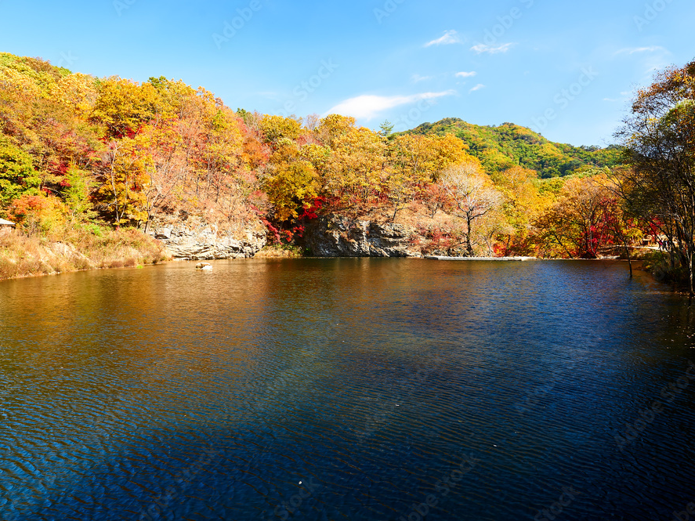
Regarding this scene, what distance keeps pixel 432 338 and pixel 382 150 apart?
49.0 meters

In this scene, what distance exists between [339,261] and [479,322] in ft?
102

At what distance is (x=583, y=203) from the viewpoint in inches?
1799

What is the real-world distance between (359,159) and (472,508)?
53.0 meters

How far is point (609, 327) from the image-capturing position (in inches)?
528

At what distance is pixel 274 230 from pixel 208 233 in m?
10.9

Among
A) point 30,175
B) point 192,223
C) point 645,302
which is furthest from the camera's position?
point 192,223

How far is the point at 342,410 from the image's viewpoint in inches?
288

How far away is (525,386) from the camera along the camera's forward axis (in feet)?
27.6

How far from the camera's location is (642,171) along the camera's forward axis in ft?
64.4

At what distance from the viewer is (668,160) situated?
18139 mm

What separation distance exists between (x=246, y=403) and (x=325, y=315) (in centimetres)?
783

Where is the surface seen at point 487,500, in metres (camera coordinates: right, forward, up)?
(1.73, 4.94, -2.96)

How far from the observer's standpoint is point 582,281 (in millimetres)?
24643

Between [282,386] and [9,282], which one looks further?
[9,282]

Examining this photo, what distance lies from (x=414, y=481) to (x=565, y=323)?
35.6 ft

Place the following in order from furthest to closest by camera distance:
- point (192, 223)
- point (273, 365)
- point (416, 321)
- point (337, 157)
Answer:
point (337, 157), point (192, 223), point (416, 321), point (273, 365)

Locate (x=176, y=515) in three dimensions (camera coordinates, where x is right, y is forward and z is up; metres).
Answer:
(-2.00, 4.59, -2.99)

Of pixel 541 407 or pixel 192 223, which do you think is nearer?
pixel 541 407

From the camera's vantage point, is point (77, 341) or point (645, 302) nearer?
point (77, 341)

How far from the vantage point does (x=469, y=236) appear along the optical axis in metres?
49.7

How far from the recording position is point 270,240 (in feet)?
180

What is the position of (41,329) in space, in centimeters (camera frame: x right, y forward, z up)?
(-1004, 1272, -225)
